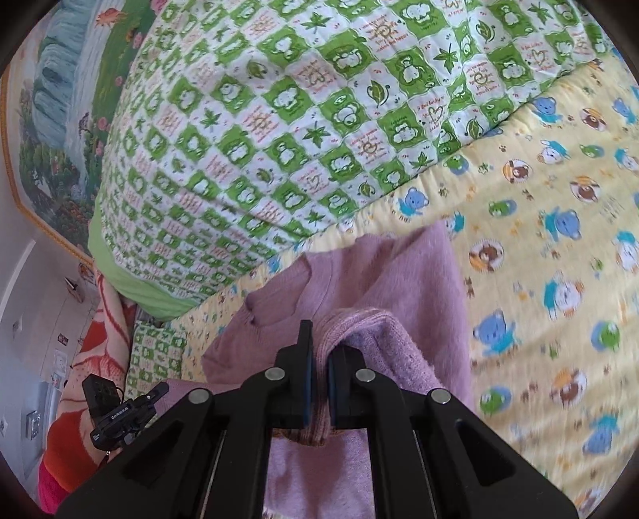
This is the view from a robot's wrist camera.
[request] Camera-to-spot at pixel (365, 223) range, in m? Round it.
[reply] 0.29m
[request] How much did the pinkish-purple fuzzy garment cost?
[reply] The photo can't tell me what the garment cost.
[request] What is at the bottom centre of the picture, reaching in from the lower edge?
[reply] Black gripper jaws.
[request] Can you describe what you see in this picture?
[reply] My black gripper is at a fuzzy mauve garment lying on a yellow sheet with cartoon animals, beside a green and white patterned cloth, with a waterfall picture at the upper left.
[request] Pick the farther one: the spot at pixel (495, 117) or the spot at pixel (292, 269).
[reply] the spot at pixel (292, 269)
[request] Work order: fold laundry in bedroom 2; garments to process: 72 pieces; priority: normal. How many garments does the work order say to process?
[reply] 72 pieces.
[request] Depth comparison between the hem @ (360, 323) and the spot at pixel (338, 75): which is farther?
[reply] the spot at pixel (338, 75)
